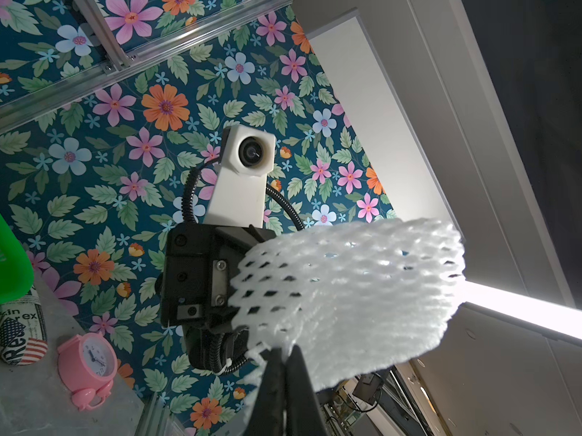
the pink alarm clock at pixel 87,359 depth from viewpoint = 19.3 in
closest to lens, point 96,130 or point 395,117 = Point 96,130
point 87,174 z-depth = 24.1 in
depth reading for point 503,193 = 65.4 in
